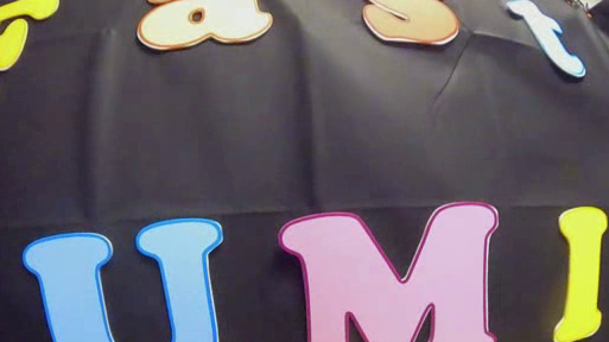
distance camera the surface at (x=86, y=100)
In cm, please. Just the number. 57.1
What depth does the camera see the surface at (x=39, y=334) at? In cm, please. Just the number. 46.6
Let me know the depth of the surface at (x=62, y=89). In cm, please. Just the number. 56.9
depth of the surface at (x=44, y=90)
In cm, please. Just the number. 56.3
Determine the additional camera distance of the surface at (x=413, y=5) over the surface at (x=557, y=263). In cm, please. Just the number. 11.6
Distance of the surface at (x=44, y=90) relative to the surface at (x=557, y=263)? In cm, please. Just the number. 99.9
How far from the surface at (x=39, y=334) is the surface at (x=154, y=4)? In cm, please. Just the number. 71.9
What depth does the camera see the surface at (x=154, y=4) at? In cm, please. Just the number. 64.2
